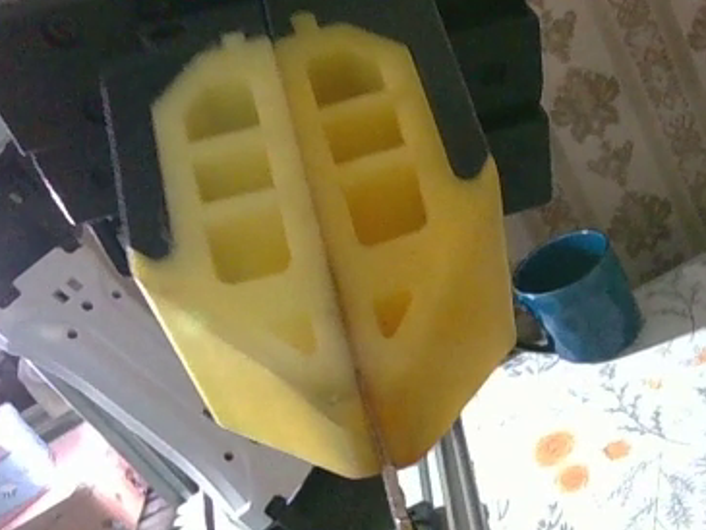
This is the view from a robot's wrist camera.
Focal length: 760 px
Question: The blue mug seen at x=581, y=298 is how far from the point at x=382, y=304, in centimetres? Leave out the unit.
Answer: 53

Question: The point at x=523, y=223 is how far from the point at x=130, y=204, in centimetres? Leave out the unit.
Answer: 66

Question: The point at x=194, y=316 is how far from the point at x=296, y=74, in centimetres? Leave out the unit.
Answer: 4

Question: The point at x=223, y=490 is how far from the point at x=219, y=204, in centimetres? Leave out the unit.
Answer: 36

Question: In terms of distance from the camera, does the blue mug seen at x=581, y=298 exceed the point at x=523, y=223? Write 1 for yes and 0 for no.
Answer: 0

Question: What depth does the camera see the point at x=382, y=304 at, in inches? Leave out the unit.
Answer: 4

